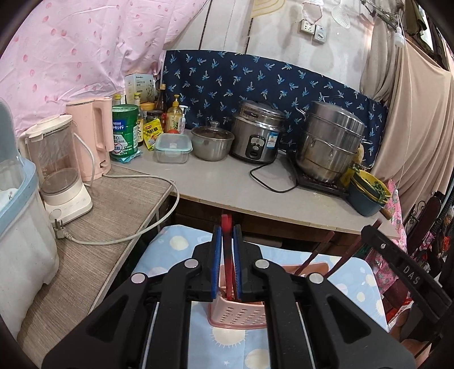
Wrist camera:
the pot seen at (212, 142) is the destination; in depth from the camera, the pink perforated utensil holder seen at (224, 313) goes farther
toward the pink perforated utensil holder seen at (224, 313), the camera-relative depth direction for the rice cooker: closer
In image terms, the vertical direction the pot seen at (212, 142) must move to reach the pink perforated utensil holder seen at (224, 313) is down.
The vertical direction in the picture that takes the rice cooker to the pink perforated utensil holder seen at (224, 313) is down.
